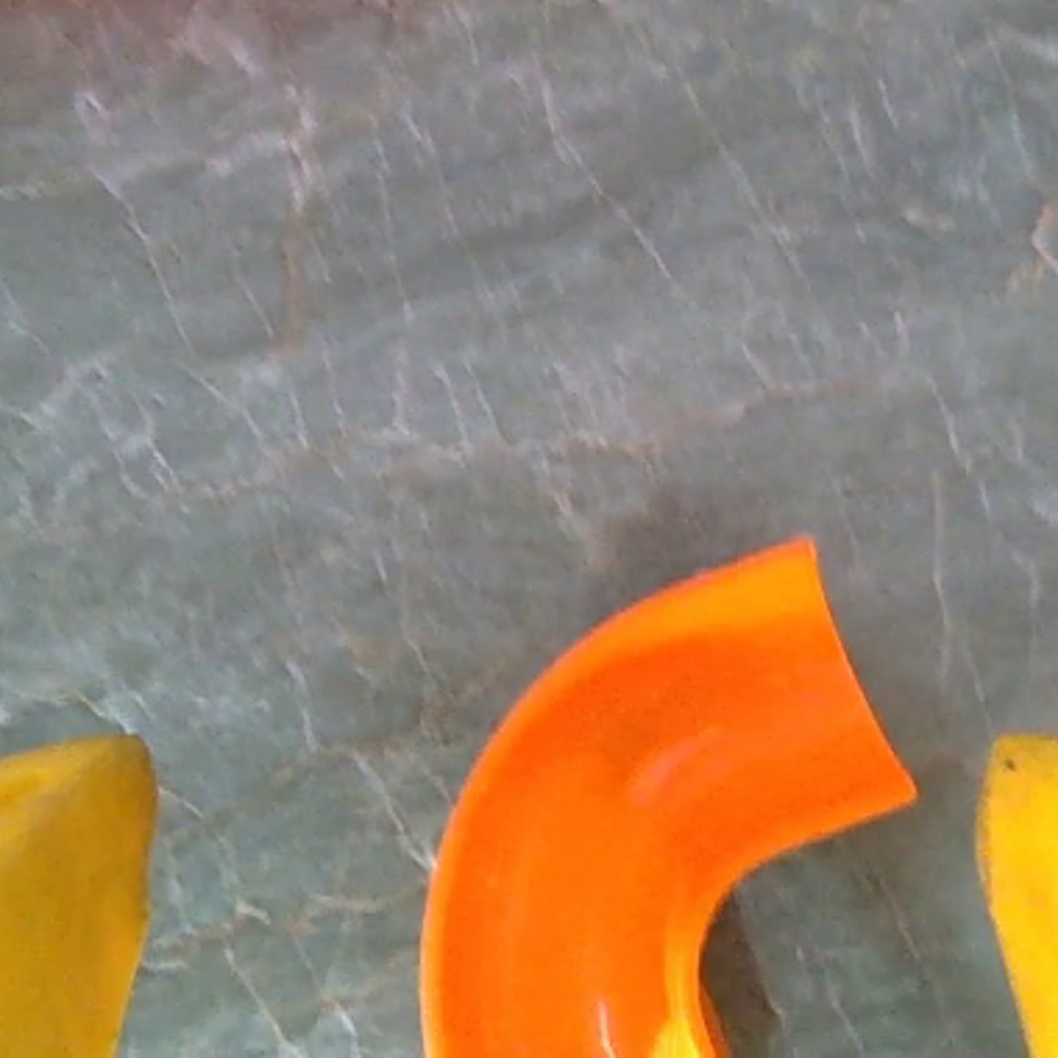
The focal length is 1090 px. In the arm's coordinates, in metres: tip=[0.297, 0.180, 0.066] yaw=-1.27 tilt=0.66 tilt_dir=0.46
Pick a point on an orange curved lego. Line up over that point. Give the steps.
Orange curved lego: at (700, 739)
Going straight down, the gripper lands at: (606, 736)
Gap right in the picture ~ 0.010 m
Gap up in the picture ~ 0.000 m
Picture right, in the arm's axes = (cos(yaw), sin(yaw)) = (cos(-1.27), sin(-1.27)) = (0.296, -0.955)
Picture up, in the arm's axes = (-sin(yaw), cos(yaw)) = (0.955, 0.296)
Move = gap right * picture right + gap up * picture up = 0.010 * (0.296, -0.955) + 0.000 * (0.955, 0.296) = (0.003, -0.010) m
Target = tip + move = (0.297, 0.180) + (0.003, -0.010) = (0.300, 0.170) m
Length of the move = sqrt(0.003**2 + (-0.010)**2) = 0.010 m
Lined up before moving (within 0.02 m)? 0.010 < 0.02, so yes
